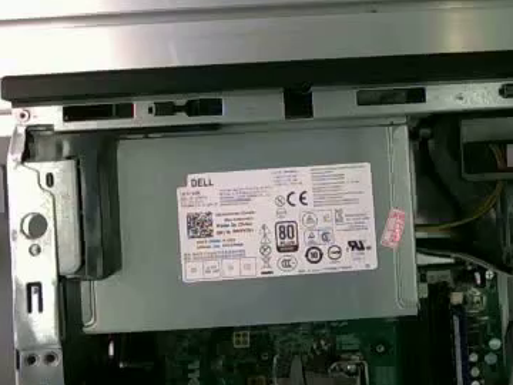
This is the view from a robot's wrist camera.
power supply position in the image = (255, 230)
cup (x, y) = cup not visible
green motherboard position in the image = (240, 357)
